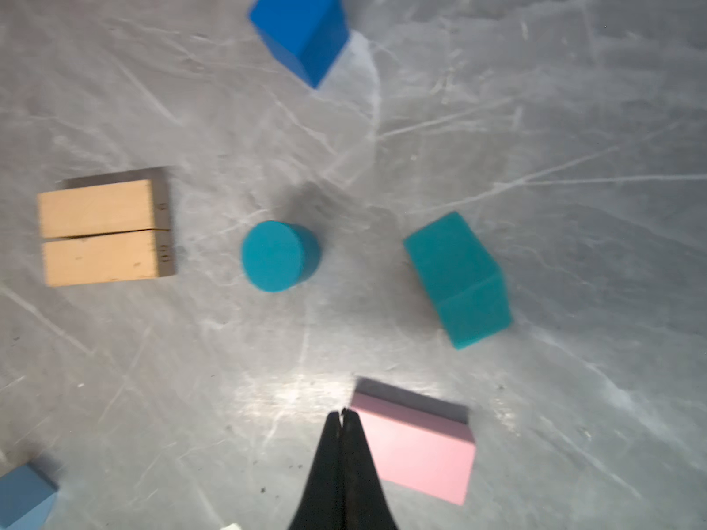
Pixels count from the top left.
> How far does the camera sit from the pink slab seen at (415,451), in inches? Tell me briefly.
Approximately 5.6 inches.
> If I'm looking through this camera, how far away is the spot at pixel (250,72), in inches? Tell me briefly.
Estimated at 6.2 inches.
> how far away is the spot at pixel (468,283) from the camera in this shot
(in inches) Tell me briefly.
Roughly 4.8 inches.
> how far is it the spot at pixel (468,283) to the pink slab seen at (415,451)
(in inches) Tell me briefly.
Roughly 3.2 inches.
